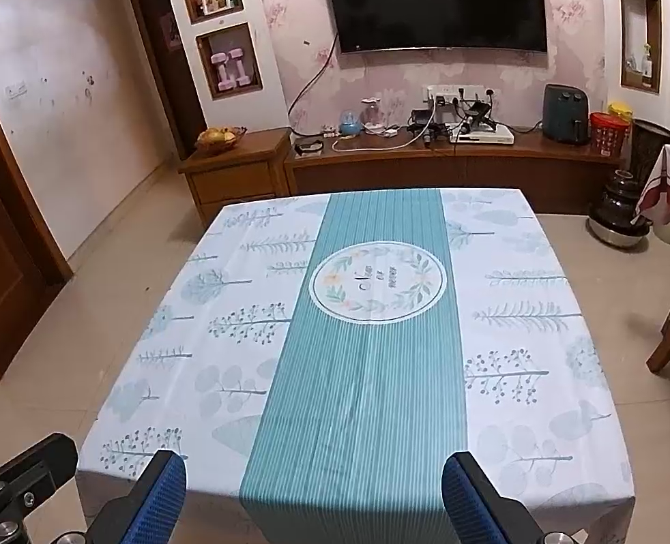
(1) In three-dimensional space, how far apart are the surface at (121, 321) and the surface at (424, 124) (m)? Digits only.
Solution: 1.765
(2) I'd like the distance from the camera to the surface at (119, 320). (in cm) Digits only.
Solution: 179.4
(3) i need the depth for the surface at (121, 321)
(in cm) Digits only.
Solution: 178.1
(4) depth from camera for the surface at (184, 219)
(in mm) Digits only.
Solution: 2559
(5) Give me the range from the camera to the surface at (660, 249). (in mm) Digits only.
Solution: 1695
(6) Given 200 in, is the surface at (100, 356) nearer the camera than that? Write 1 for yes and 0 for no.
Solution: 1
